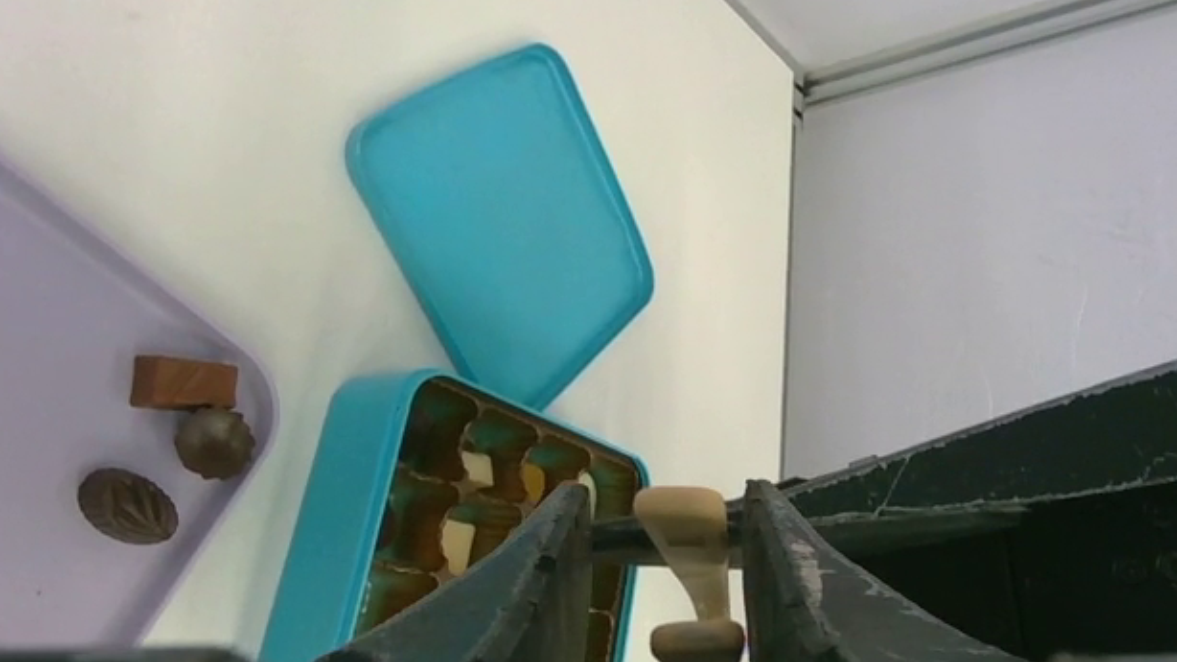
Which direction would be a mistaken instruction for sliding from the dark round chocolate at x=123, y=503 over to the teal lid at x=480, y=171 in this image, right or left?
left

From the camera's view, is it untrue that the teal lid at x=480, y=171 is not to the left of the dark round chocolate at x=123, y=503?
no

If you could just squeeze the dark round chocolate at x=123, y=503 through an opening, would the teal lid at x=480, y=171 make it through that same opening?
no

Is a small cleared corner of the counter enough for the teal lid at x=480, y=171 if it's enough for the dark round chocolate at x=123, y=503?
no

